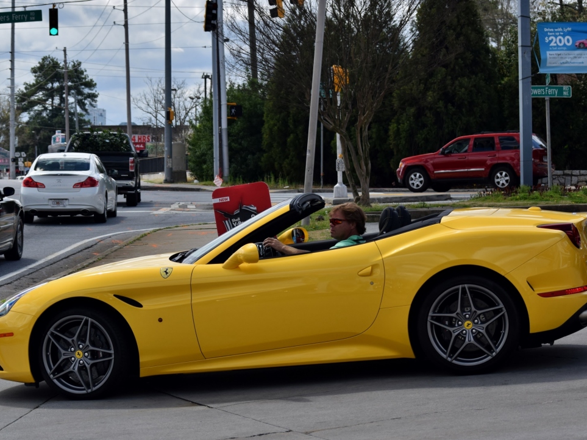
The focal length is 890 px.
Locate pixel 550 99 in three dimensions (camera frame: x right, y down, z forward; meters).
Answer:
(9.10, -4.28, 31.42)

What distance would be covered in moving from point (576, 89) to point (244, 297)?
96.8ft

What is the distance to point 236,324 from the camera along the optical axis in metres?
5.62

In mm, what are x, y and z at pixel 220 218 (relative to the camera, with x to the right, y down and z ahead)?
(-816, -17, 9965)

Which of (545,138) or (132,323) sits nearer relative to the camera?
(132,323)

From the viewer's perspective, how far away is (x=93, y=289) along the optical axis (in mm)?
5693

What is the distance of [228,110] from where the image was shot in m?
35.0

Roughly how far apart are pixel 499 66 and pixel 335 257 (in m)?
30.8

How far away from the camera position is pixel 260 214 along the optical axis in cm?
617

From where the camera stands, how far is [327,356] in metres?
5.63

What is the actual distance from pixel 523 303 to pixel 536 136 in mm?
21856

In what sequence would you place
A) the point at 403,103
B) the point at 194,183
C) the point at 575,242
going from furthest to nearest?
the point at 194,183
the point at 403,103
the point at 575,242

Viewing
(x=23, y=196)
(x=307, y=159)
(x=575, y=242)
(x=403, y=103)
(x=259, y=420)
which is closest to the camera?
(x=259, y=420)

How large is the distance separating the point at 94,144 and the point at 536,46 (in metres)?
16.7

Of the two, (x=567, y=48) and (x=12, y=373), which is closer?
(x=12, y=373)

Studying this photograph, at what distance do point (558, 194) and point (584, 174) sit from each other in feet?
33.2

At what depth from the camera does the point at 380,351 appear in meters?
5.67

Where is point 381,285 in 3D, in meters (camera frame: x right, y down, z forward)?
(0.56, 0.42, 5.65)

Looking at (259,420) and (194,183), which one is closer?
(259,420)

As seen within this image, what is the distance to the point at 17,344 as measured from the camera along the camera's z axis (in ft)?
18.9

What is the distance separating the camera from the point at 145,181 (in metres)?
47.3

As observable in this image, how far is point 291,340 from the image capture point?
5637 mm

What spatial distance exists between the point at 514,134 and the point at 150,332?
22.7 meters
